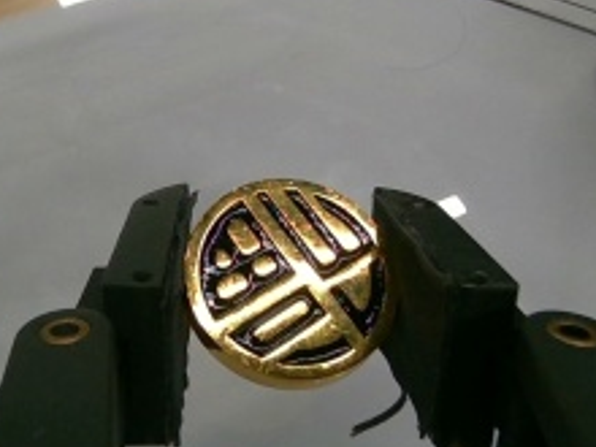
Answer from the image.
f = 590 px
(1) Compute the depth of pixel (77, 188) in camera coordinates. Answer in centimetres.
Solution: Around 18.2 centimetres
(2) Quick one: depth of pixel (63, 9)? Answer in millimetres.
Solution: Around 216 millimetres
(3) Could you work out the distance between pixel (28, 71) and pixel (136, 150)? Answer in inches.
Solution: Around 2.1 inches
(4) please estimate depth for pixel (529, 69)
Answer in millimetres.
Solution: Around 235 millimetres
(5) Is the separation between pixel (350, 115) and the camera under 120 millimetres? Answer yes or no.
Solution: No
